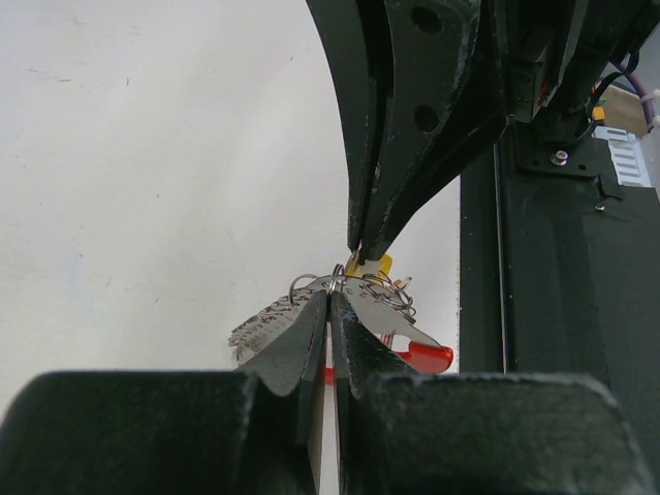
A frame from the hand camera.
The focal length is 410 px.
**Give the pixel coordinates of the yellow-headed key.**
374,267

**What's the z-distance of pixel 357,199 from the camera, in cm? A rough figure will do. Say it as you would aloud.**
sixteen centimetres

**From this vantage point, how far off is pixel 631,353, in cm? A rough figure will do. Say it as you would aloud.**
twenty-eight centimetres

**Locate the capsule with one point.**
not in the image

